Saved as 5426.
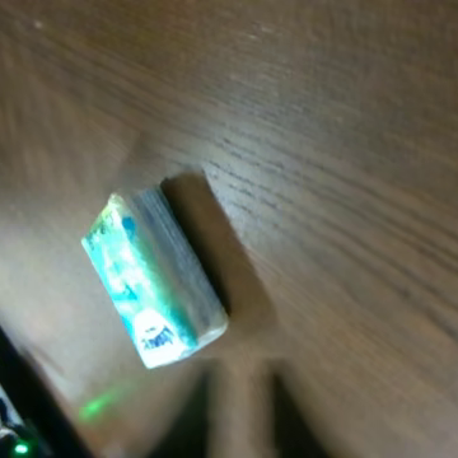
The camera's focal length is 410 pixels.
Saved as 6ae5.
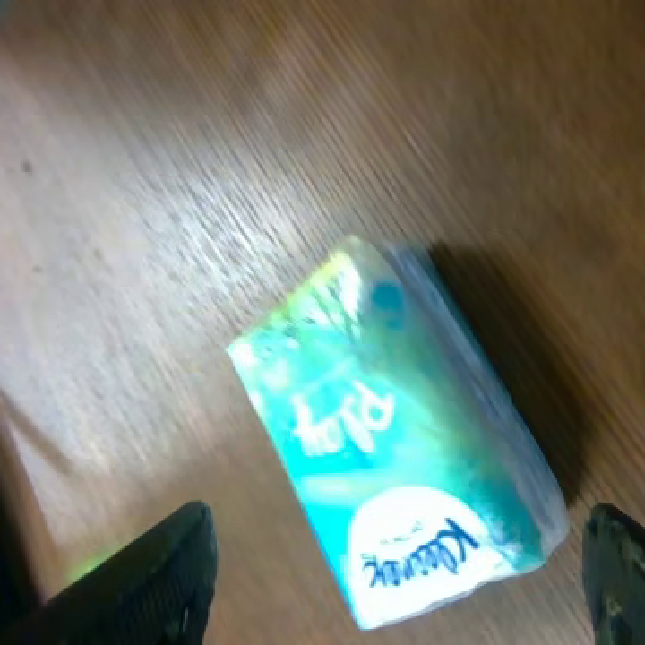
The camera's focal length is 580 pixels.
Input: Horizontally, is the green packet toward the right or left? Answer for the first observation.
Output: Left
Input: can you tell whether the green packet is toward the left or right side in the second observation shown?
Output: Right
